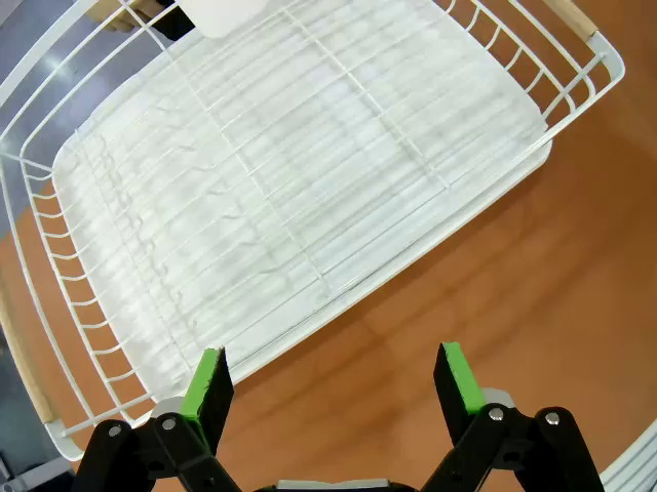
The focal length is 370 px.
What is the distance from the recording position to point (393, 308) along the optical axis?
0.938ft

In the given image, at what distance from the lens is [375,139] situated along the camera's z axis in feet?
0.991

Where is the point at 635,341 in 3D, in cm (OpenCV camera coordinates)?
(28.5, 8.3, 25.1)

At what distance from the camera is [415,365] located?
0.913 ft

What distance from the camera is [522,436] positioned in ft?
0.311

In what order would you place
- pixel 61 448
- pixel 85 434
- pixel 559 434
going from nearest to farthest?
pixel 559 434 → pixel 61 448 → pixel 85 434

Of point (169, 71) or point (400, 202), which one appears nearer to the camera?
point (400, 202)

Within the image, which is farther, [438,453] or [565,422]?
[438,453]

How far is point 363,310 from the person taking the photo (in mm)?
289

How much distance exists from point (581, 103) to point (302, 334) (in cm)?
33.8

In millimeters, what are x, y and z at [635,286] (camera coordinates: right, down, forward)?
(283, 32, 256)

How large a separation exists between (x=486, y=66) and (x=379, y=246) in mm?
201

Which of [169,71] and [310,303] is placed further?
[169,71]

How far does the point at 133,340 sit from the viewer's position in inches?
12.30

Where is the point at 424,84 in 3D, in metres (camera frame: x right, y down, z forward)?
(0.087, -0.149, 0.302)

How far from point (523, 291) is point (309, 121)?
0.758 feet

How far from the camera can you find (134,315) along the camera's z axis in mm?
315

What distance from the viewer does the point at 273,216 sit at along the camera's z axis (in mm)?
307

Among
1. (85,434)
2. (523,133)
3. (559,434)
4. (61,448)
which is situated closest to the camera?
(559,434)

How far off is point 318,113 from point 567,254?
0.248 m

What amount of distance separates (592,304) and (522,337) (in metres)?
0.075

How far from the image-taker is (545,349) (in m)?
0.265

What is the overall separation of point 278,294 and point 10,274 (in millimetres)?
363
